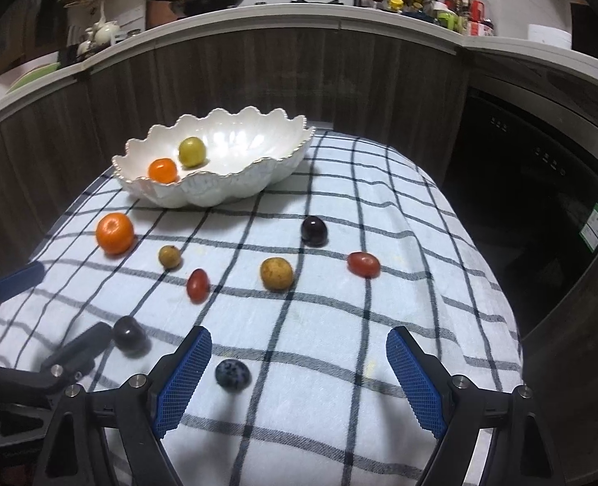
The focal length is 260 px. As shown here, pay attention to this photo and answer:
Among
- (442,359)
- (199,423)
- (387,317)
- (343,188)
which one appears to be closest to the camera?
(199,423)

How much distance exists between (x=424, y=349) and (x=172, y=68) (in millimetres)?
942

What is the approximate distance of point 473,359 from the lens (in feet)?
0.46

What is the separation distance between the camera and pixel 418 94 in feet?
2.03

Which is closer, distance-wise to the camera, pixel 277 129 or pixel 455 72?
pixel 277 129

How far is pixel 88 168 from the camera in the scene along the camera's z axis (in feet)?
2.49

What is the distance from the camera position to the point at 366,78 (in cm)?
61.8

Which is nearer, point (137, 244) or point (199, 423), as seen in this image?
point (199, 423)

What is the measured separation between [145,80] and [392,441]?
41.18 inches

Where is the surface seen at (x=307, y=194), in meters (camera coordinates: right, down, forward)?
(0.011, -0.060, 0.313)

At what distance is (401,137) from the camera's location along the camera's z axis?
2.389ft

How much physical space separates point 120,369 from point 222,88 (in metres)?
0.80

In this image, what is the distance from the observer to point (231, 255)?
233mm

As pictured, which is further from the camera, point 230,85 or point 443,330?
point 230,85

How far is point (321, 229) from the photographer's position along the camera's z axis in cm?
23.4

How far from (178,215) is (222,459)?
0.850 feet

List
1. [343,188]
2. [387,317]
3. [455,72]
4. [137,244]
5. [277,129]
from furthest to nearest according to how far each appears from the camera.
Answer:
[455,72] → [277,129] → [343,188] → [137,244] → [387,317]

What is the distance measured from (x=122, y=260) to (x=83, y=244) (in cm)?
9.1

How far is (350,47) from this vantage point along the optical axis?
1.831 feet

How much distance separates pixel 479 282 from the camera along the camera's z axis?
7.71 inches

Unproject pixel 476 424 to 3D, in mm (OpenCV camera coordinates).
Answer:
(51, 50, 45)

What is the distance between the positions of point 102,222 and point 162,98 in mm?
724

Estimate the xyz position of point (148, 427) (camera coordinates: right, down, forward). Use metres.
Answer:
(-0.042, 0.050, 0.047)
